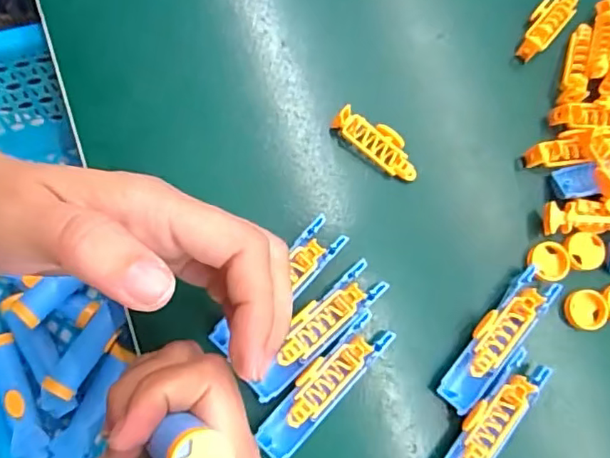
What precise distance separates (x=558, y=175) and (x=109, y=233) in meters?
0.23

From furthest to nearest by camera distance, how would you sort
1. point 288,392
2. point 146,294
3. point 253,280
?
point 288,392
point 253,280
point 146,294

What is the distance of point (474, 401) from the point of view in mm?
261

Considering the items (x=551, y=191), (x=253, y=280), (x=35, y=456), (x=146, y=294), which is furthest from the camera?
(x=35, y=456)

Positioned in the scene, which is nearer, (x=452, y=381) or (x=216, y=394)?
(x=216, y=394)

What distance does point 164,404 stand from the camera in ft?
0.59

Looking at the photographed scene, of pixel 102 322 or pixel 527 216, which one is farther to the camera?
pixel 102 322

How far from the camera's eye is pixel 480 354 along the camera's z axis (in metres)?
0.26

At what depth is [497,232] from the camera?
310mm

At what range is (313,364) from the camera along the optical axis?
0.25 meters

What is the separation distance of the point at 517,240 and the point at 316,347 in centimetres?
12.5

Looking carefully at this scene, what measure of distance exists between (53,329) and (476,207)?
278 millimetres

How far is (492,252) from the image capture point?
30.9cm

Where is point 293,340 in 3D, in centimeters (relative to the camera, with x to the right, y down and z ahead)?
(-0.5, 5.0, 25.3)

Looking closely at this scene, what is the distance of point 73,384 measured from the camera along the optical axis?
1.098ft

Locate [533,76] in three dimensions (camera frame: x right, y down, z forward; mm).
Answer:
(124, -83, 310)

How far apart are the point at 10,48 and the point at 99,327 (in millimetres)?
169

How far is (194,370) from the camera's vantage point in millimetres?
186

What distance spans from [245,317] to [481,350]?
0.13 m

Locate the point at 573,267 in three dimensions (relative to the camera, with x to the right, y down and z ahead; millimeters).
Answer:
(133, 19, 284)

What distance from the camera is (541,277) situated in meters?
0.28

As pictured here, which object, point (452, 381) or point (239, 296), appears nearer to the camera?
point (239, 296)

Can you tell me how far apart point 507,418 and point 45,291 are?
260 millimetres
